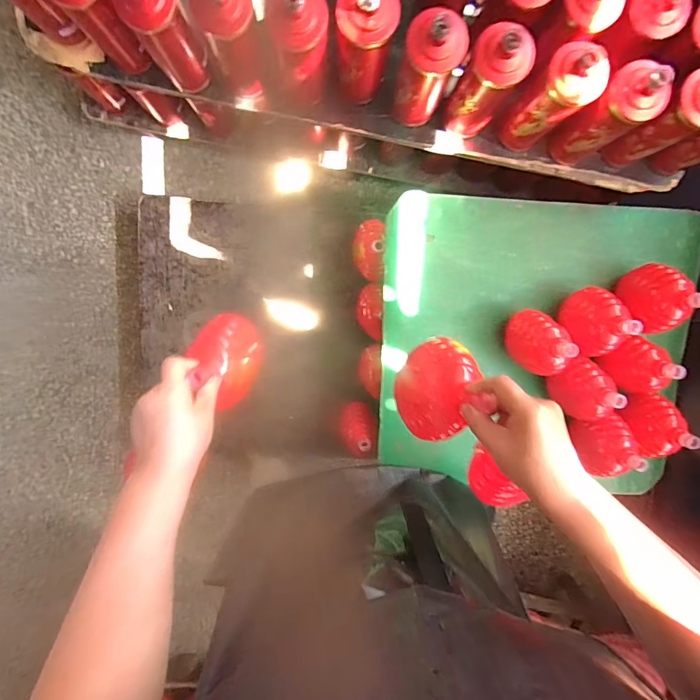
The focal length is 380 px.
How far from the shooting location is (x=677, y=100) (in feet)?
1.862

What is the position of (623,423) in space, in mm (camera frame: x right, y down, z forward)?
(556, 148, 778)

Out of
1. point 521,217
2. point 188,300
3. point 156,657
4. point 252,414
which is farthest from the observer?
point 252,414

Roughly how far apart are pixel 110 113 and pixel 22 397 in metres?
0.818

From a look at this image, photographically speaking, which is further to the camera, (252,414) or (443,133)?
(252,414)

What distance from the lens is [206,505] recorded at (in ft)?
3.811

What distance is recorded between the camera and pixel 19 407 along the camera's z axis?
1106 millimetres

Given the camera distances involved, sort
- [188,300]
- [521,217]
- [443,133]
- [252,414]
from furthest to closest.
[252,414]
[188,300]
[521,217]
[443,133]

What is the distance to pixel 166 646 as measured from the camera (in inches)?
13.22

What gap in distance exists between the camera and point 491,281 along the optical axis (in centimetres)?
81.4

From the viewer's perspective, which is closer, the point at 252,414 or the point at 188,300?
the point at 188,300

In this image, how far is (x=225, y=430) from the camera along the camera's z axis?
107.0 centimetres

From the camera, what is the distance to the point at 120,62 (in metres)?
0.649

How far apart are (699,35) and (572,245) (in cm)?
36.0

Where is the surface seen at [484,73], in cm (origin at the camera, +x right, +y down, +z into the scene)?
(19.2, -39.6, 54.8)

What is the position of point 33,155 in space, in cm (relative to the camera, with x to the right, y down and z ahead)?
(-83.5, -51.4, 100.9)

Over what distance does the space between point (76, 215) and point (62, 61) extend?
1.491ft

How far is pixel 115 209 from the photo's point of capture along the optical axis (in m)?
1.038

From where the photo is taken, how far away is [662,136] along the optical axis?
24.19 inches

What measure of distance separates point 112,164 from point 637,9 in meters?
1.144

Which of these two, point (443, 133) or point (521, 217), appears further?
point (521, 217)

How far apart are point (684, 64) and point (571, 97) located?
0.182m

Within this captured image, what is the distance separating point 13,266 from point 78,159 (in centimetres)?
34.5
